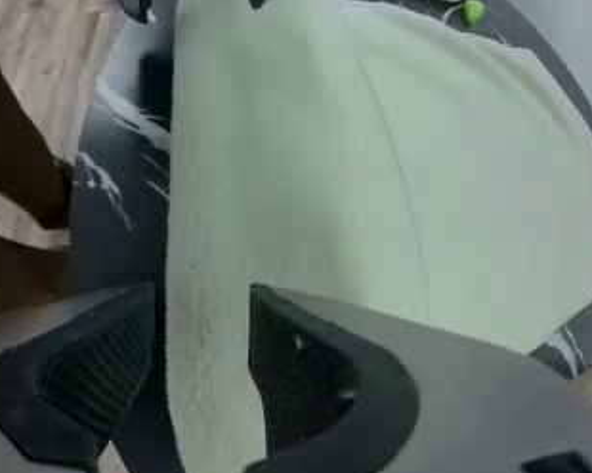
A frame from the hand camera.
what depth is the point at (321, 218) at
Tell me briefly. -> I'd estimate 147 mm.
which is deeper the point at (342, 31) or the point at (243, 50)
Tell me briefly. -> The point at (342, 31) is the more distant one.
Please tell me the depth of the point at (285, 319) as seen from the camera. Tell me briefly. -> Roughly 90 mm from the viewpoint.
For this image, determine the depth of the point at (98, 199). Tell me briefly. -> The depth is 121 mm.
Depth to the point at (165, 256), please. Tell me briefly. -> I'd estimate 131 mm.
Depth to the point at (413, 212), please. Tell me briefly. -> Roughly 175 mm from the viewpoint.
